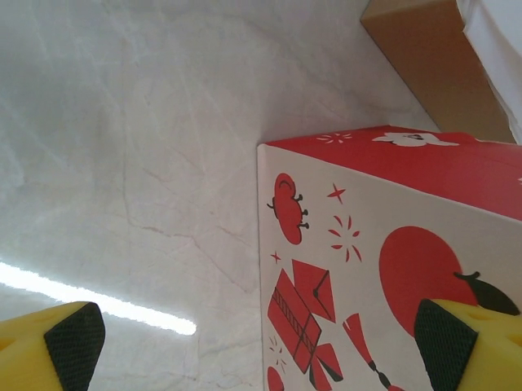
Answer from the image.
distance from fingertips to the brown box located at <418, 32> (millimetres): 177
